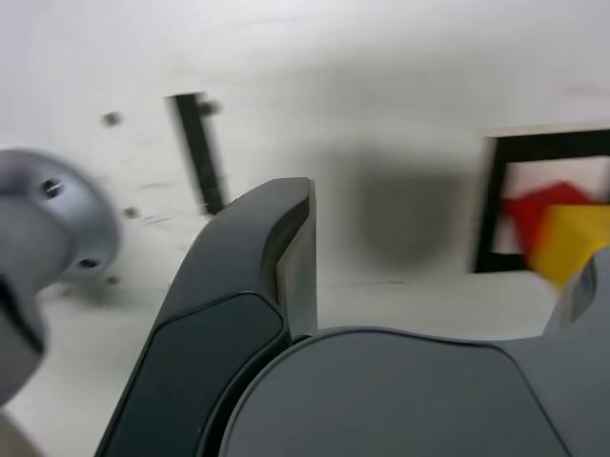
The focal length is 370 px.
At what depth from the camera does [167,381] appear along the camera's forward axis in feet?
0.20

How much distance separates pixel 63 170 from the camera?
0.24 metres

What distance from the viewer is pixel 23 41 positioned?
0.688ft

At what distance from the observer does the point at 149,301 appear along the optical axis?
30.9 centimetres

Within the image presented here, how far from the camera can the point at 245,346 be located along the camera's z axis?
6.6cm

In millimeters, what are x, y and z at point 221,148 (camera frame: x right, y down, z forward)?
(-51, -51, 237)

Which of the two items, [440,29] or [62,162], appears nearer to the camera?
[440,29]

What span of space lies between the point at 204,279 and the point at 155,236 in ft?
0.70

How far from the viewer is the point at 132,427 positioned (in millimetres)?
57

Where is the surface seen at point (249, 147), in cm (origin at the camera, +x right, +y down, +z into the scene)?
(-3.3, -5.2, 23.6)

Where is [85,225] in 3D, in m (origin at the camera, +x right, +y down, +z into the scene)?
(-0.148, -0.003, 0.253)

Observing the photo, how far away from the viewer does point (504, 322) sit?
0.996 feet

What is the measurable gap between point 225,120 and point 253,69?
3.5 centimetres

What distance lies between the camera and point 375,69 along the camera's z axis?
20.9cm

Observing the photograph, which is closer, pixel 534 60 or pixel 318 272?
pixel 534 60

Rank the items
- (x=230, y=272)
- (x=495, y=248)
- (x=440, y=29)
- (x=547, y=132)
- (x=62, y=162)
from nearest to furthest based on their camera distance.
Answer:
(x=230, y=272)
(x=440, y=29)
(x=547, y=132)
(x=62, y=162)
(x=495, y=248)

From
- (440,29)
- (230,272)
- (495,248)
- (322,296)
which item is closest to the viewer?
(230,272)

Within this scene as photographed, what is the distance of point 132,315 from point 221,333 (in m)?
0.29

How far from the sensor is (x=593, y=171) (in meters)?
0.23

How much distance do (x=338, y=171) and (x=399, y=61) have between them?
73 millimetres

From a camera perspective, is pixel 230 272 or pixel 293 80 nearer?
pixel 230 272

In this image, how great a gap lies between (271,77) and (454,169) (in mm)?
127

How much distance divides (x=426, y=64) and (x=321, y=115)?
0.07m
